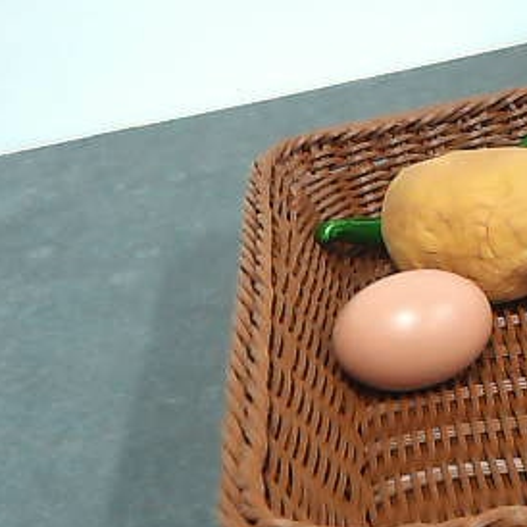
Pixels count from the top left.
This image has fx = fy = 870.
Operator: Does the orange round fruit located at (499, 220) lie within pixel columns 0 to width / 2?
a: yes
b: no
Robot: b
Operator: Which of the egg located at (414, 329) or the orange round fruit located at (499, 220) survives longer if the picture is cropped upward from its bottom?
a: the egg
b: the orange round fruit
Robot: b
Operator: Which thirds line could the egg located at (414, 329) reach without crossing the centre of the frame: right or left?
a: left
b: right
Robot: b
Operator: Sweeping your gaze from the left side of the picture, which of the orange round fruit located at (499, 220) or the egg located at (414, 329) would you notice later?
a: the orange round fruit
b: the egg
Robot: a
